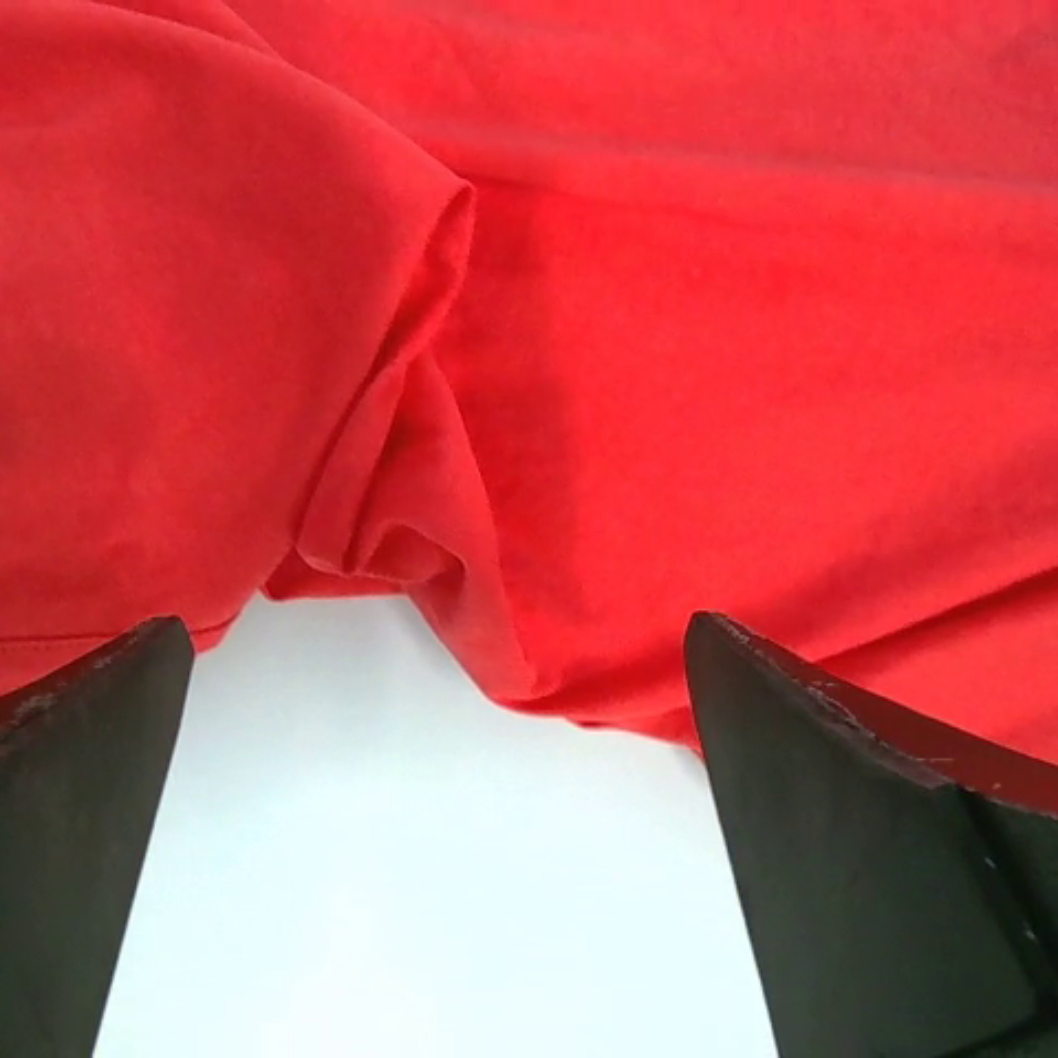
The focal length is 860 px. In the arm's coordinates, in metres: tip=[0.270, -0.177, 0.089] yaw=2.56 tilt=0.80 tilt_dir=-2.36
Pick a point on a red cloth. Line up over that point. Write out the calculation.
Red cloth: pixel (124, 325)
Where the gripper would land: (385, 587)
Gap right in the picture ~ -0.058 m
Gap up in the picture ~ 0.060 m
Picture right, in the arm's axes = (cos(yaw), sin(yaw)) = (cos(2.56), sin(2.56)) = (-0.836, 0.549)
Picture up, in the arm's axes = (-sin(yaw), cos(yaw)) = (-0.549, -0.836)
Move = gap right * picture right + gap up * picture up = -0.058 * (-0.836, 0.549) + 0.060 * (-0.549, -0.836) = (0.016, -0.082) m
New position = tip + move = (0.270, -0.177) + (0.016, -0.082) = (0.286, -0.259) m
Length of the move = sqrt(0.016**2 + (-0.082)**2) = 0.084 m
Lined up to begin with (within 0.02 m)? 0.084 >= 0.02, so no
